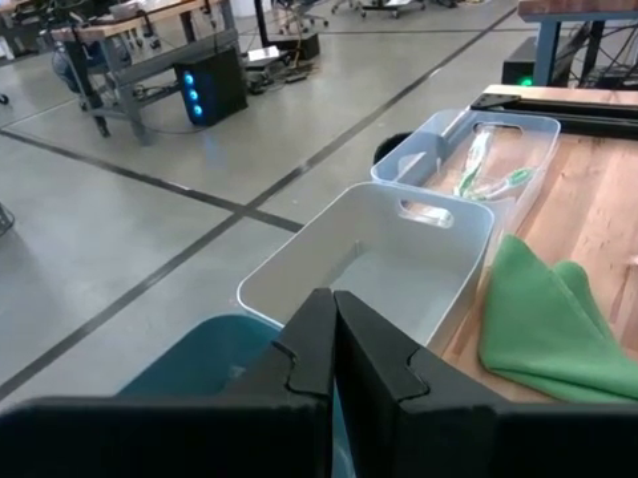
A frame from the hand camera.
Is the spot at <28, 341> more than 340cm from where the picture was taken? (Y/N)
N

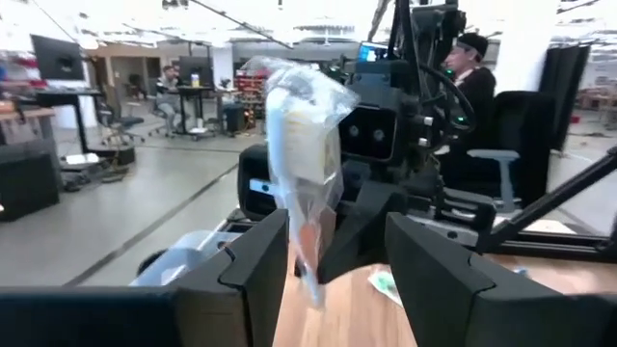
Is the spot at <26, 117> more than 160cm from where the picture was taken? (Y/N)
Y

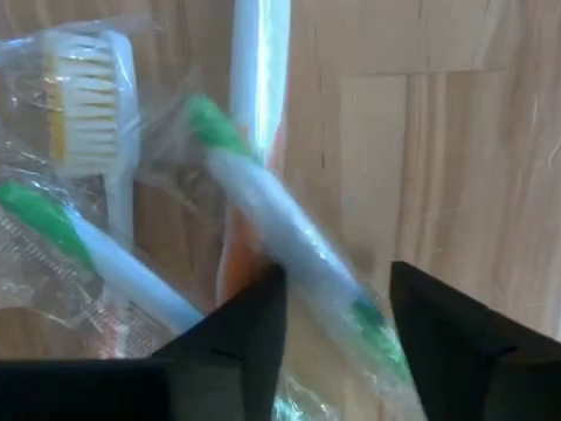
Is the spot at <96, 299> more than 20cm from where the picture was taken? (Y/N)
N

